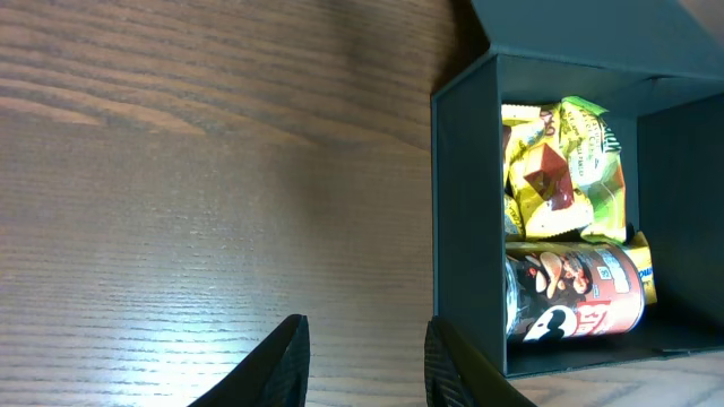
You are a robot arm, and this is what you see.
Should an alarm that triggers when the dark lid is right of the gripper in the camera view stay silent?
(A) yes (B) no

B

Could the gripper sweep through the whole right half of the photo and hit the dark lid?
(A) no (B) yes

B

